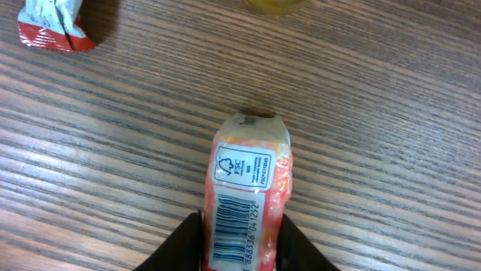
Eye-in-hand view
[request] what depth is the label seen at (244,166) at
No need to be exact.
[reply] It's 8 centimetres away.
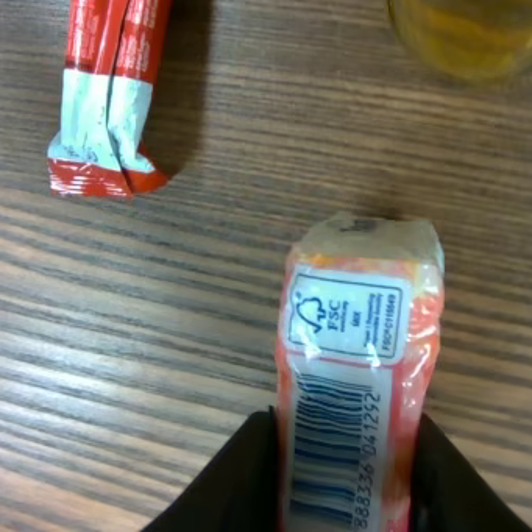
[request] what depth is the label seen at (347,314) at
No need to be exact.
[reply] It's 8 centimetres away.
